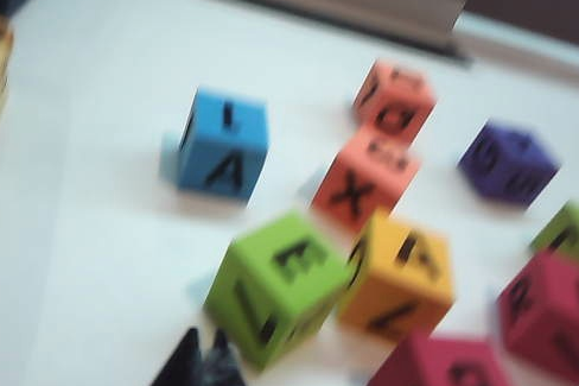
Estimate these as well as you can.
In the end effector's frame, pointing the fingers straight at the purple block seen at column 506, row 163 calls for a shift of 8 in to the right and 6 in down.
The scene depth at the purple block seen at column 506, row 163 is 18 in.
